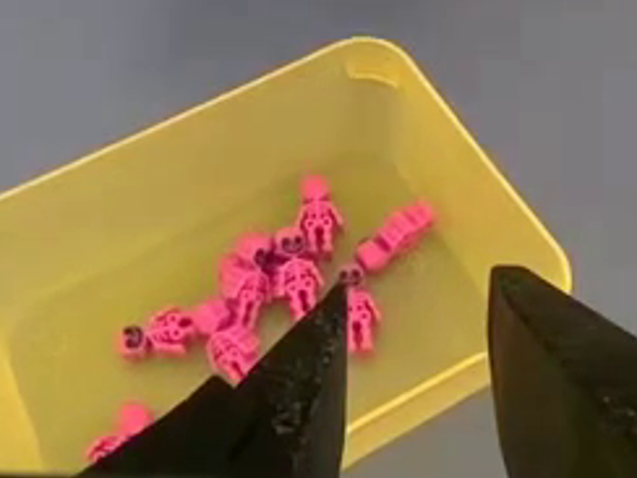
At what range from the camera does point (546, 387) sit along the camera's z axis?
83 mm

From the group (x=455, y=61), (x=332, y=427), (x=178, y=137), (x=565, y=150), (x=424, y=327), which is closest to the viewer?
(x=332, y=427)

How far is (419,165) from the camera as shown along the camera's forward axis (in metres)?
0.329

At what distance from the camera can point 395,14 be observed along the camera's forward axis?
0.398m

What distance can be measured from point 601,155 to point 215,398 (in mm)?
316

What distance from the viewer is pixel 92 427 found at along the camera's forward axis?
311mm

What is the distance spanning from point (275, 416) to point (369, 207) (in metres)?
0.281

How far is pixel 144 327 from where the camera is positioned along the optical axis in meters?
0.325

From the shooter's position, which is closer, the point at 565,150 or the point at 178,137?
the point at 178,137

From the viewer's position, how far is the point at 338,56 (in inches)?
12.17

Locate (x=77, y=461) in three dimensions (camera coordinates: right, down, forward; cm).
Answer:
(-8.5, 7.8, 30.6)

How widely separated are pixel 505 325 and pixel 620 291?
0.823 ft

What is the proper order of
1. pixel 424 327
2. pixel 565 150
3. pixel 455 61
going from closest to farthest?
pixel 424 327
pixel 565 150
pixel 455 61

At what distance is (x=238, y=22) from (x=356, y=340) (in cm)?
17.3

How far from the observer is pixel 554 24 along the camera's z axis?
0.391 m

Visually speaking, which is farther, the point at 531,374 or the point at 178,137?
the point at 178,137

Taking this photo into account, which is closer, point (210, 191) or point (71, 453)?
point (71, 453)

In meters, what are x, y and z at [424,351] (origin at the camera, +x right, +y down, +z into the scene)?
(0.039, 0.041, 0.318)

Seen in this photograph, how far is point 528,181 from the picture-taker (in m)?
0.352

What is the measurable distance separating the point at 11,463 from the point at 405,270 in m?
0.156

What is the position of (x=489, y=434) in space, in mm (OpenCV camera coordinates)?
(60, 68, 305)

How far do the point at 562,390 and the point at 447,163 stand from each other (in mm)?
231

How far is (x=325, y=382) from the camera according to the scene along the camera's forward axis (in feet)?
0.252
